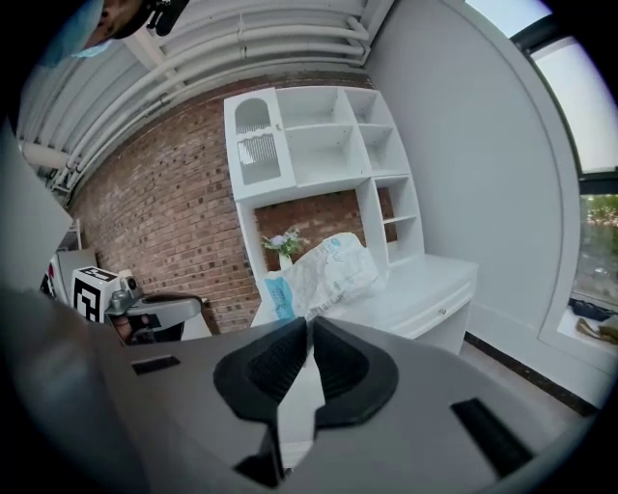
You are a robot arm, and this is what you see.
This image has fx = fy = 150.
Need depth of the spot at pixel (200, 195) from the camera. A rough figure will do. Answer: 0.89 meters
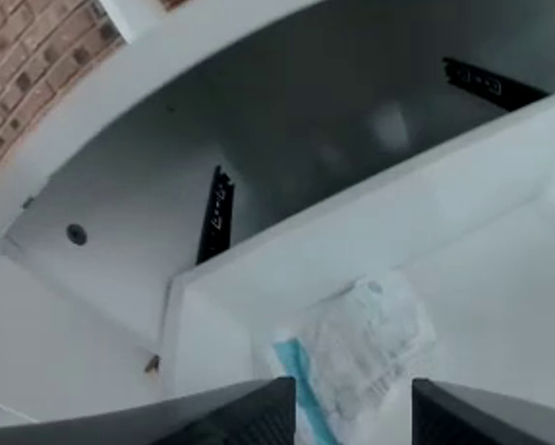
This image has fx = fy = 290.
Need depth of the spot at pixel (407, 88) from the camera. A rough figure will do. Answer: 0.42 meters
